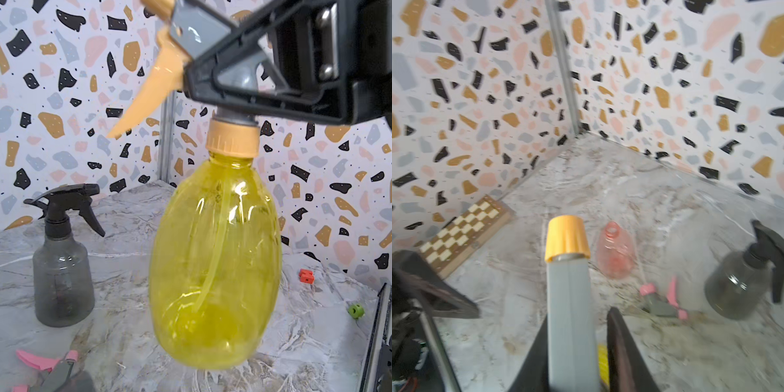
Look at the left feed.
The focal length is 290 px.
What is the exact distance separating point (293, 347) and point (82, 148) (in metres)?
0.623

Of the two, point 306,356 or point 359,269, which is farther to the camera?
point 359,269

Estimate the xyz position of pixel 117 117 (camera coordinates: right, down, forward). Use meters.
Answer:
(-0.194, -0.182, 0.798)

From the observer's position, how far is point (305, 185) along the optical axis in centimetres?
70.2

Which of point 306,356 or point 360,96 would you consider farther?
point 306,356

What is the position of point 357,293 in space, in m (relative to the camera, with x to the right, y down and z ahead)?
(0.368, 0.208, 0.594)

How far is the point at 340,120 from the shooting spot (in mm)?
138

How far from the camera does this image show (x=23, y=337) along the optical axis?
442 mm

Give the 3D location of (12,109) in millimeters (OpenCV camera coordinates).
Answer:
(-333, -146, 609)

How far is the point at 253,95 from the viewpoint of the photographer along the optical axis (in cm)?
13.9

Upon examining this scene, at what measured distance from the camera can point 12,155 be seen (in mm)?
632

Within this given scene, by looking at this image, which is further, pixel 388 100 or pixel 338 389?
pixel 338 389

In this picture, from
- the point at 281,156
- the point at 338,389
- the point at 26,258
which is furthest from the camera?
the point at 281,156

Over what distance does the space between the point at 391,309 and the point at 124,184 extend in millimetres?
752

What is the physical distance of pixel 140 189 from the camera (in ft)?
2.890

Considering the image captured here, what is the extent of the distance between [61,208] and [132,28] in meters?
0.512

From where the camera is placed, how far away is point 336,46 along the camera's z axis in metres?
0.127

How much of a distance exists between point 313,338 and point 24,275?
0.523 meters

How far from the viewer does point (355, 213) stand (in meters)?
0.641

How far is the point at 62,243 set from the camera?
41.7cm

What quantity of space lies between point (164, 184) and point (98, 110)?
0.902ft

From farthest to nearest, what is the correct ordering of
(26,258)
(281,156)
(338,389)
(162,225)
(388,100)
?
(281,156), (26,258), (338,389), (162,225), (388,100)

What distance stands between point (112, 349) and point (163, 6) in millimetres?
429
